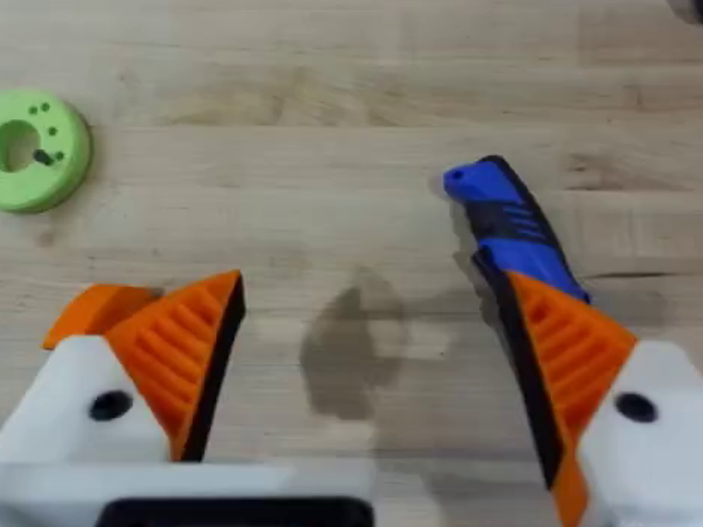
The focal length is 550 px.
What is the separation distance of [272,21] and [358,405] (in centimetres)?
28.5

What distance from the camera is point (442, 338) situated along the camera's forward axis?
36.7 cm

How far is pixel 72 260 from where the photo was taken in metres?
0.39

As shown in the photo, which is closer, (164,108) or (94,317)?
(94,317)

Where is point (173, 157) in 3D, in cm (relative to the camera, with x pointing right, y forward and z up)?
(-12.8, 39.6, 7.7)

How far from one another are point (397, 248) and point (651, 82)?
0.21 meters

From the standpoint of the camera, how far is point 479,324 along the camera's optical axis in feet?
1.20

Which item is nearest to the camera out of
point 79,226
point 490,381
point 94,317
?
point 94,317

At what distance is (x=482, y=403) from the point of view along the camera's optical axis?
360mm

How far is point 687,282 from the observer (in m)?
0.36

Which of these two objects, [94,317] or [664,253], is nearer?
[94,317]

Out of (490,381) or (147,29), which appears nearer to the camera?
(490,381)

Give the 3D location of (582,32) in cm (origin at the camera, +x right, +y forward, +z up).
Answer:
(16.7, 38.7, 16.7)

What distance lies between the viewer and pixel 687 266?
362 millimetres

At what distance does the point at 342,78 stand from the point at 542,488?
312 millimetres

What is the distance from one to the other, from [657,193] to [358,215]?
206mm

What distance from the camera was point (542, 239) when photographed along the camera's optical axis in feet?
1.10

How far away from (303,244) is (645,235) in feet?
0.77

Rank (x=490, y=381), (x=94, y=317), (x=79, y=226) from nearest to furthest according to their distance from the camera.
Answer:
(x=94, y=317) < (x=490, y=381) < (x=79, y=226)

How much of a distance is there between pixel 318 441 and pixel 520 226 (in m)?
0.19

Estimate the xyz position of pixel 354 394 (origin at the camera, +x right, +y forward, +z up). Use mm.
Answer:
(2, 367, -88)

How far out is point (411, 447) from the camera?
36.0 cm

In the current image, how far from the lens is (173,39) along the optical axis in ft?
1.34
